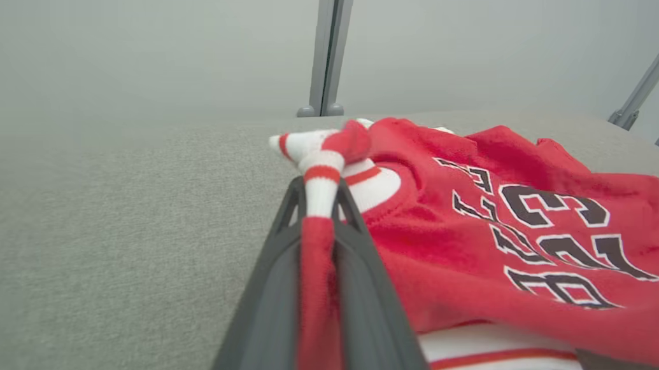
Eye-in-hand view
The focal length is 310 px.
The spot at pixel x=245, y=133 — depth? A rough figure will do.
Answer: 33 cm
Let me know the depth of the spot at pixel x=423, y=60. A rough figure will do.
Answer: 69 cm
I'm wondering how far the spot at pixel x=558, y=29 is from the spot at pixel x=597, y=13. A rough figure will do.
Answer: 12 cm
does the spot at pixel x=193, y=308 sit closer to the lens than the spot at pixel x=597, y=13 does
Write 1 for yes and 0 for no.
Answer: 1
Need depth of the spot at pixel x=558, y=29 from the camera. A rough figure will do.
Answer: 74 cm
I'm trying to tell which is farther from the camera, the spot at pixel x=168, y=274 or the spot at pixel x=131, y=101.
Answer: the spot at pixel x=131, y=101
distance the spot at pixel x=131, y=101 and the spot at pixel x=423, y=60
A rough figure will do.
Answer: 61 cm
